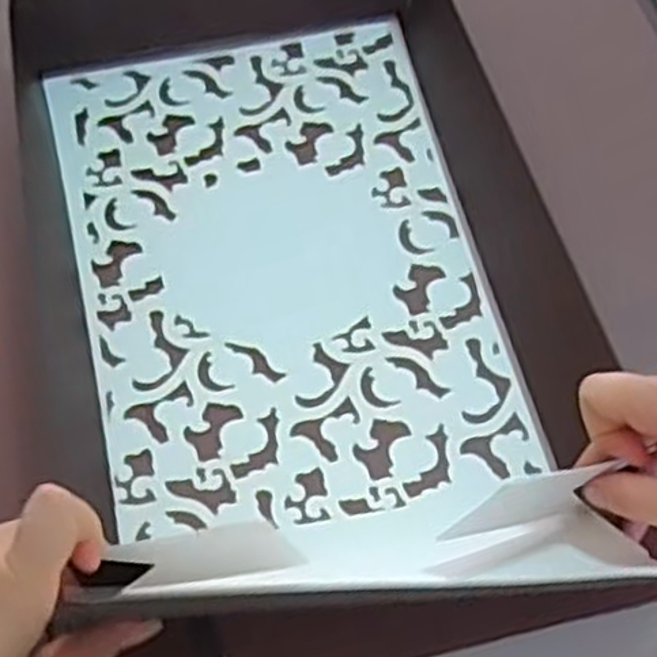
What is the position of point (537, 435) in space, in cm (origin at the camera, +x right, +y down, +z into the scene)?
(11.1, 5.8, 51.3)

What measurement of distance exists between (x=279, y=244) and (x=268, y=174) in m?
0.058

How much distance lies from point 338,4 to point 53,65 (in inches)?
8.33

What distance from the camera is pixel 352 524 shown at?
0.479 m

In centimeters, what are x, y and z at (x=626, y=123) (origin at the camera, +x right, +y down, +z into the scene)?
(17.9, -11.9, 61.6)

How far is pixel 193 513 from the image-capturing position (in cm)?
48.6

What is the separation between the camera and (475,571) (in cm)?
43.1

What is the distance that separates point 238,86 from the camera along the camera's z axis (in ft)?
2.225

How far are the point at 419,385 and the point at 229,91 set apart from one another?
0.259 meters

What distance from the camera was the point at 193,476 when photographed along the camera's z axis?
0.499 m

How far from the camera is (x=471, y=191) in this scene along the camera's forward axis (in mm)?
594

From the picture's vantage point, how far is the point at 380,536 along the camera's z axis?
0.471m

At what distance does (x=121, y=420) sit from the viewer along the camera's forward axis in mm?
518

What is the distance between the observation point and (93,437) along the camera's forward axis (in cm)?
51.1

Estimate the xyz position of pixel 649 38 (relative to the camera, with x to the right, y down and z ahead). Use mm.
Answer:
(203, -178, 658)
